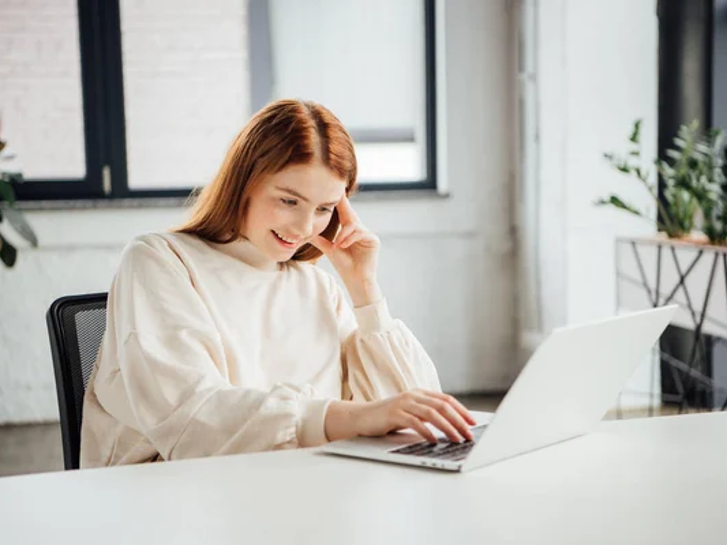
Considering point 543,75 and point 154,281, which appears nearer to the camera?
point 154,281

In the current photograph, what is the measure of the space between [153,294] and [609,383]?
25.8 inches

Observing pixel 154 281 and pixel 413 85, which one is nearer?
pixel 154 281

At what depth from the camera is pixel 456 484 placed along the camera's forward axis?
1152 millimetres

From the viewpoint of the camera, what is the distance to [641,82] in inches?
167

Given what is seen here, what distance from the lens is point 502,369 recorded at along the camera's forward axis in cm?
473

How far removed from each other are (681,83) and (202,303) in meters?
2.95

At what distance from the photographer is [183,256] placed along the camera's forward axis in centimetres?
162

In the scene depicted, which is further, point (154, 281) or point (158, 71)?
point (158, 71)

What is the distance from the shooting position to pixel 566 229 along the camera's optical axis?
4.30m

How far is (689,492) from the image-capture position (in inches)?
44.7

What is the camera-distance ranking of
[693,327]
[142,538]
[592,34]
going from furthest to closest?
1. [592,34]
2. [693,327]
3. [142,538]

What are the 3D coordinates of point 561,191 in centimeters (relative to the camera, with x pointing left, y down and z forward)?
(-82, -34, 432)

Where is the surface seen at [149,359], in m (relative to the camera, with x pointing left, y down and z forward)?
(0.29, 0.12, 1.43)

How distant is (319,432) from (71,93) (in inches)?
130

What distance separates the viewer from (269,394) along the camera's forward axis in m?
1.42

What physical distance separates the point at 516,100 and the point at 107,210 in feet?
5.98

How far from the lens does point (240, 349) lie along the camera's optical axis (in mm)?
1637

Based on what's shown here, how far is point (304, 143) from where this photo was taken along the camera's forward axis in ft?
5.33

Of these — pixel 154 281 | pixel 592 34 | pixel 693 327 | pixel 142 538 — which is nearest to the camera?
pixel 142 538

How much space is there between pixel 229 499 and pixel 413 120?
372 cm

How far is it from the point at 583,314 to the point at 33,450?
2257 mm

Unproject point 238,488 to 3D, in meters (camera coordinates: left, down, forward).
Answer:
(0.14, 0.24, 1.15)
